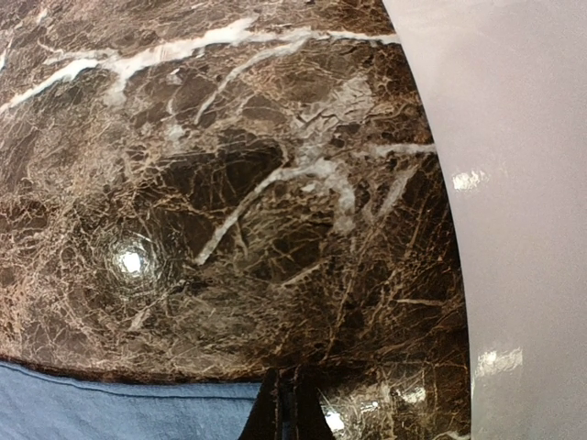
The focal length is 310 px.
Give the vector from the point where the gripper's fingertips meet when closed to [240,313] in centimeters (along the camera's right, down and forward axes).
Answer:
(-1.5, -2.1, 0.8)

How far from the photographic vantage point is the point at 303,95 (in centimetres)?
9.9

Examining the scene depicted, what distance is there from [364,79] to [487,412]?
0.457ft

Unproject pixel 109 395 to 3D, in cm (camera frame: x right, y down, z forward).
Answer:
(-7.4, 7.3, 10.4)

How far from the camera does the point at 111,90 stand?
10.3cm

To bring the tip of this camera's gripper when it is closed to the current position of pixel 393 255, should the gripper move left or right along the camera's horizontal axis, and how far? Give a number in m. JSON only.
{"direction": "right", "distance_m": 0.035}

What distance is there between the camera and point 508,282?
0.297 ft

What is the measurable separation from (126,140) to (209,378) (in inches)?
3.62

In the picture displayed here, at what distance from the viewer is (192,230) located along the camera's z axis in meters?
0.102

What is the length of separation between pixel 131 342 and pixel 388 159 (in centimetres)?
11.4

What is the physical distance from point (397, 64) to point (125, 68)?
0.102 metres

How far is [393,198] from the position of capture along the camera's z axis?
0.098 metres

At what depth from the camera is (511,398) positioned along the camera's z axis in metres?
0.091

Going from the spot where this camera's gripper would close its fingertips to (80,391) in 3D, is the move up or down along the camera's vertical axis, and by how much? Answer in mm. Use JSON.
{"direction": "down", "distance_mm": 24}

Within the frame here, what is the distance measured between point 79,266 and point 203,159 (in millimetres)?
66

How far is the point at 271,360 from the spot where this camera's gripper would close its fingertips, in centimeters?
1.0

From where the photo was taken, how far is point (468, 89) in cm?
8.9

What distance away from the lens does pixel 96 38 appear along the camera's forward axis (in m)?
0.103

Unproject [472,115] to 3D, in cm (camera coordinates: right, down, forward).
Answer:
(6.4, -3.6, 9.0)

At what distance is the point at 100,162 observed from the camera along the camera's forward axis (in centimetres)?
10.3

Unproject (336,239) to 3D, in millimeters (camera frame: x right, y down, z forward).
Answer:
(16, 6, 99)
